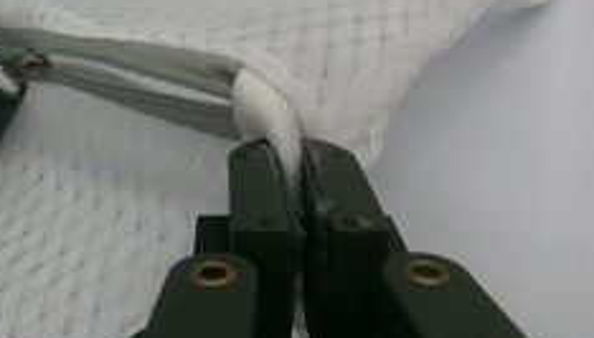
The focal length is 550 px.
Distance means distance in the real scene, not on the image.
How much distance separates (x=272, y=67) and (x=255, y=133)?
0.02m

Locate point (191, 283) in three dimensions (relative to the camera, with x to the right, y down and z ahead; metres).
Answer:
(-0.013, 0.014, 0.067)

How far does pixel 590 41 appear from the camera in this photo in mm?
232

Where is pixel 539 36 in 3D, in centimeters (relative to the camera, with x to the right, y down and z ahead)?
(9.8, -5.4, 23.3)

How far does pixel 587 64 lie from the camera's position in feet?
0.73

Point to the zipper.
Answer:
(128, 74)

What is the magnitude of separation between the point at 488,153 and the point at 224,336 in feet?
0.51

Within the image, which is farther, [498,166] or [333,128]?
[498,166]

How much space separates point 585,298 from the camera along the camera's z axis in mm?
160

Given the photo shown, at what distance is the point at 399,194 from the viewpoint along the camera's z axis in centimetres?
17.9

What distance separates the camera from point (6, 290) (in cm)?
13.0

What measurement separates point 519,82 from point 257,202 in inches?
6.45

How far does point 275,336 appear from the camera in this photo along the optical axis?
0.08 meters

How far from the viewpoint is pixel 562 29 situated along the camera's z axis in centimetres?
23.7

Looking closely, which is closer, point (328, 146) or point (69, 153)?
point (328, 146)

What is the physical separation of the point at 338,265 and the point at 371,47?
0.238 ft

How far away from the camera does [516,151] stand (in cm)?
19.3

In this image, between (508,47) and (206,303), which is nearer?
(206,303)
